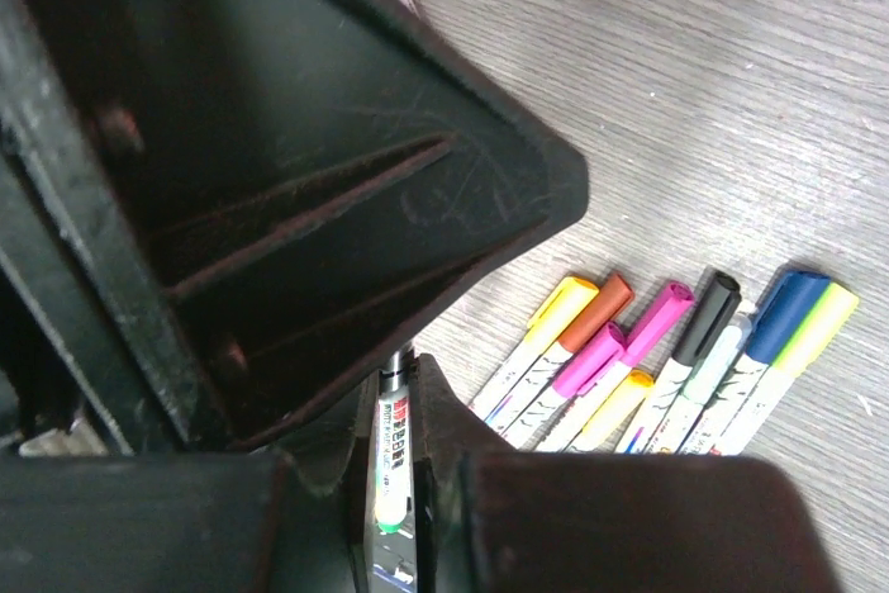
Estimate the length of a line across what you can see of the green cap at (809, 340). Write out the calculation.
Real span ≈ 4.0 cm
Edge pixels: (786, 373), (846, 290)
Apparent span = sqrt((846 - 786)^2 + (373 - 290)^2) = 102 px
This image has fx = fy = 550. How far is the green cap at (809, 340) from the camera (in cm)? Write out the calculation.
Depth = focal length * real span / apparent span = 550 * 4.0 / 102 = 21.6 cm
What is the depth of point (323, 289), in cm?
7.8
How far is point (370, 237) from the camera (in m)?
0.079
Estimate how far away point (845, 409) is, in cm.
23.1
